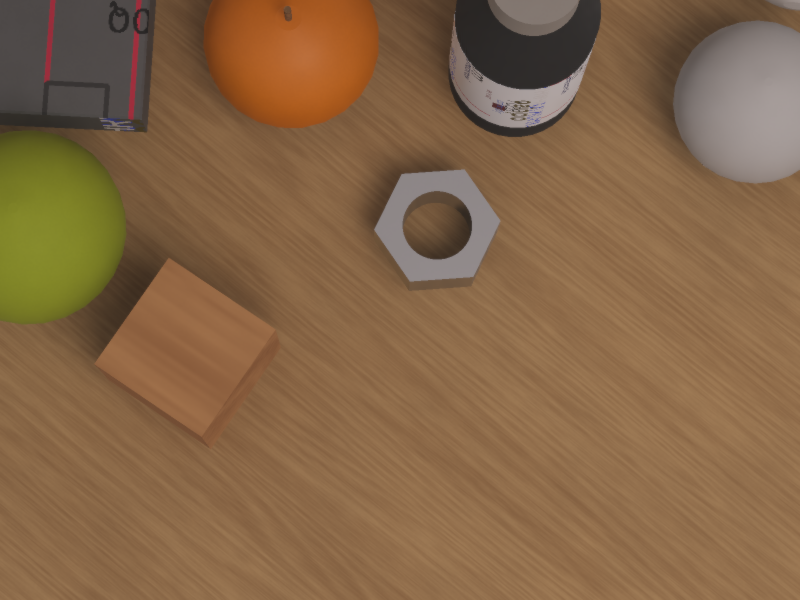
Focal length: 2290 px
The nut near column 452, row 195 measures 44 millimeters across.
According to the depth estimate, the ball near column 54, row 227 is 757 millimeters from the camera.
